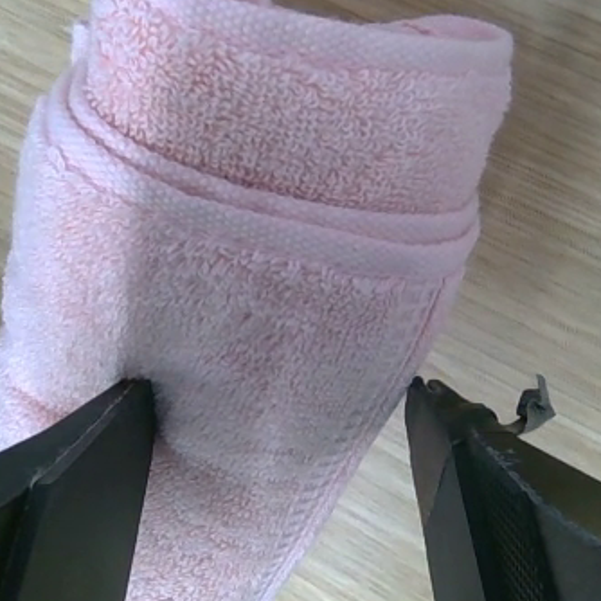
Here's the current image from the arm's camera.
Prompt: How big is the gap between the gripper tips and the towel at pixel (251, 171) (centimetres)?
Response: About 5.3 cm from the towel at pixel (251, 171).

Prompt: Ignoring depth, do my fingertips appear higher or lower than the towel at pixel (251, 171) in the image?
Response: The fingertips are lower in the image.

